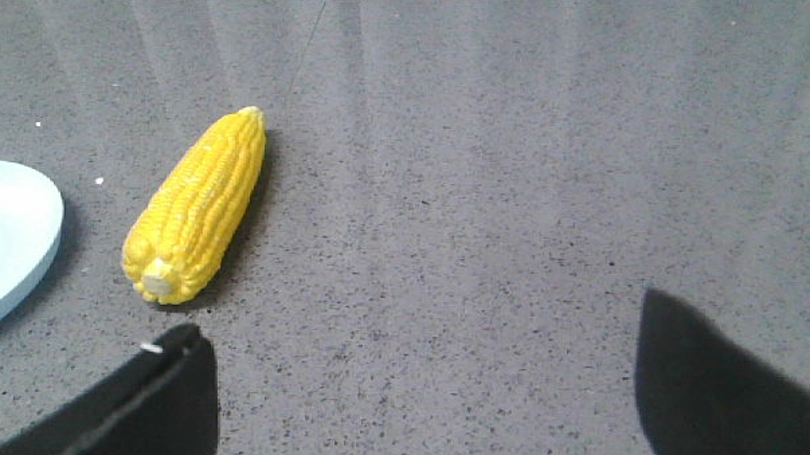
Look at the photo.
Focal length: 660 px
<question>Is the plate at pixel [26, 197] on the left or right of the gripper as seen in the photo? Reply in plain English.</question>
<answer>For alignment with the plate at pixel [26, 197], the direction of travel is left.</answer>
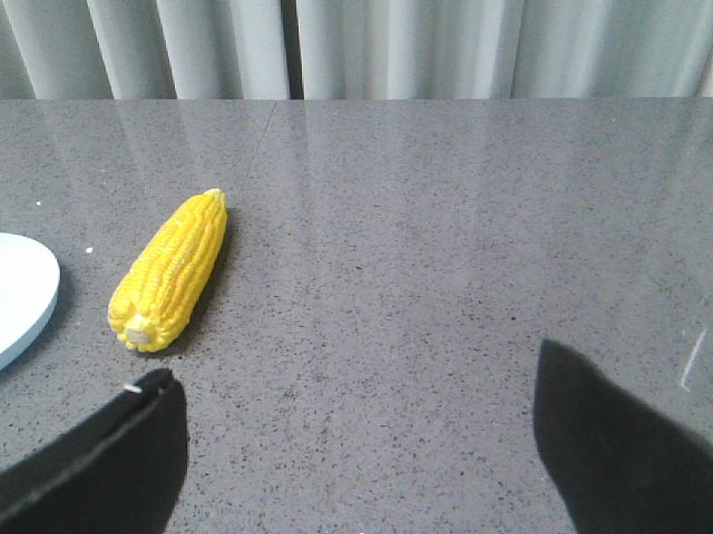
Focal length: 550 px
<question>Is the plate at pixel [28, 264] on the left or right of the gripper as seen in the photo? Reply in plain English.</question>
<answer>For alignment with the plate at pixel [28, 264], the direction of travel is left.</answer>
